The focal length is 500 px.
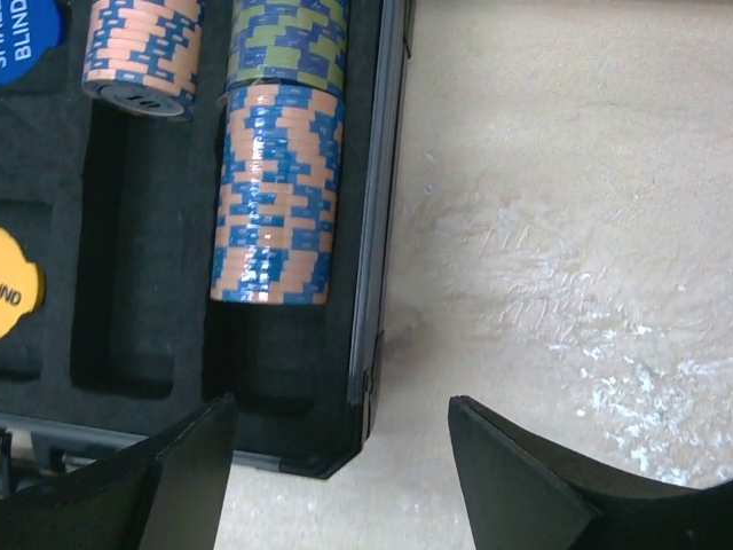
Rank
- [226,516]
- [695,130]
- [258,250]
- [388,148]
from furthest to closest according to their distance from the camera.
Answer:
[226,516] > [695,130] > [388,148] > [258,250]

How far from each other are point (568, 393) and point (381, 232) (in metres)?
0.103

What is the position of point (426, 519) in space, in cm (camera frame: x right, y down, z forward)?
(2.5, 10.4, 21.0)

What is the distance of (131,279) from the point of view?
0.197 m

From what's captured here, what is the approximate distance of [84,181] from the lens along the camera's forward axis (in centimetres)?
17.9

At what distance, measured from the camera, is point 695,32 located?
0.657 feet

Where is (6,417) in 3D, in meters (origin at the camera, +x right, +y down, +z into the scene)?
(-0.136, 0.054, 0.180)

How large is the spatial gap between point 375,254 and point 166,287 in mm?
88

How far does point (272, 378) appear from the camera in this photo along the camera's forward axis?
181 mm

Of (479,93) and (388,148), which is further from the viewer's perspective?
(479,93)

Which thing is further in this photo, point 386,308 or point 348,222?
point 386,308

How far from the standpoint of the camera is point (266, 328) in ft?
0.598

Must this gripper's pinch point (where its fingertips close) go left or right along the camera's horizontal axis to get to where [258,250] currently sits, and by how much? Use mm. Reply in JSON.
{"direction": "left", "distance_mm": 26}

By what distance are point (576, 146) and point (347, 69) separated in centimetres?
10.1

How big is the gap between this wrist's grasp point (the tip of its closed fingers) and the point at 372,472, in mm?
84

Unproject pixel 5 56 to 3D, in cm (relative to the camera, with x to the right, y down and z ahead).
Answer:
(-15.3, -9.2, 20.4)

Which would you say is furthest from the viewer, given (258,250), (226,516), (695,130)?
(226,516)

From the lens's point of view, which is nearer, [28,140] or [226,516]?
[28,140]

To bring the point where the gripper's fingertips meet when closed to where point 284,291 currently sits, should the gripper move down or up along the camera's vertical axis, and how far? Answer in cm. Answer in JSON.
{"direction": "up", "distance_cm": 3.3}

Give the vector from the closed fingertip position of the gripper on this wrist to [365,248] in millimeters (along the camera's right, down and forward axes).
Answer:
(7, -47, 18)

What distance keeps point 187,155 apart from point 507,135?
0.431 feet

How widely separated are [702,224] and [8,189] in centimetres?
26.9

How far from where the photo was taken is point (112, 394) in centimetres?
17.6

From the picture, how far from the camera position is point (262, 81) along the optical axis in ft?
0.506

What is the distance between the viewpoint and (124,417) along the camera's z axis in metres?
0.174

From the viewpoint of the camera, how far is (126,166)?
195 mm

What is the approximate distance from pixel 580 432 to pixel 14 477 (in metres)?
0.244
